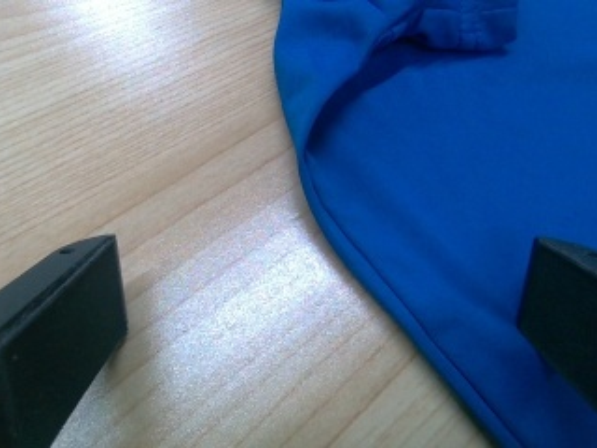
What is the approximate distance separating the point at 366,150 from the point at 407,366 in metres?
0.055

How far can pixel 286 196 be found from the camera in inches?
4.45

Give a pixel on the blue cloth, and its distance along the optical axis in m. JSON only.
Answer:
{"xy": [497, 140], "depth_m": 0.112}

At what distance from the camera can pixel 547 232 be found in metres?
0.099

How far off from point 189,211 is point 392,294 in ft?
0.189

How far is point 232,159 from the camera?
11.8cm

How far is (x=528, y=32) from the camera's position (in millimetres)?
139

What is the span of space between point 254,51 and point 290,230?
70 mm

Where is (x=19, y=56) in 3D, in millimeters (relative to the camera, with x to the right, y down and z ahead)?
(-96, -57, 135)

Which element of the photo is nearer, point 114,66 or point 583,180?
point 583,180

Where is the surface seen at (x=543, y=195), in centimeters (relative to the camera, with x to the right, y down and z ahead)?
(6.2, -0.7, 10.4)

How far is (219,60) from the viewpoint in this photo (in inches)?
5.38

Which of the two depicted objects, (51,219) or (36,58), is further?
(36,58)

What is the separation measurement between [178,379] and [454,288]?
0.070 m

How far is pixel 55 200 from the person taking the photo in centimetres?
11.0

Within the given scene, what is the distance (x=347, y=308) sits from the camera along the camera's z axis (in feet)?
0.326

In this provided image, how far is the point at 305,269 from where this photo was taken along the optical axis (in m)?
0.104
